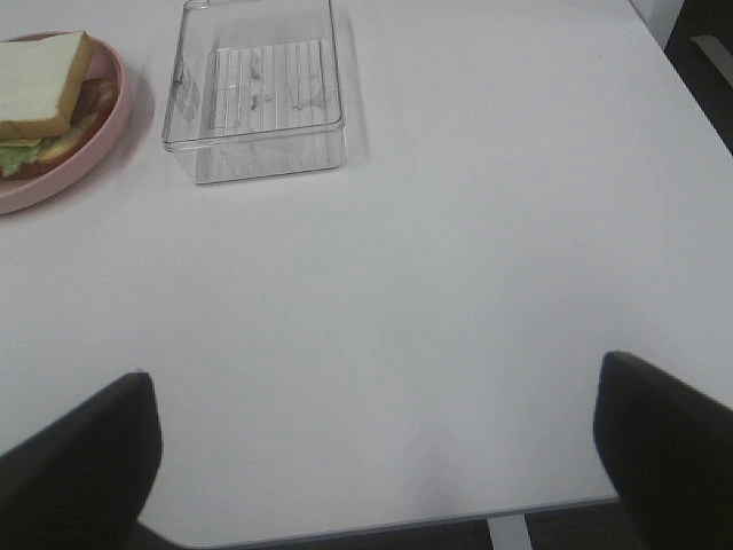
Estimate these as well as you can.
**Question:** From the camera, how far is the plate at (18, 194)?
**Answer:** 42.0 cm

**Question:** Side of the plate with respect to the end effector: left or right?
**Answer:** Left

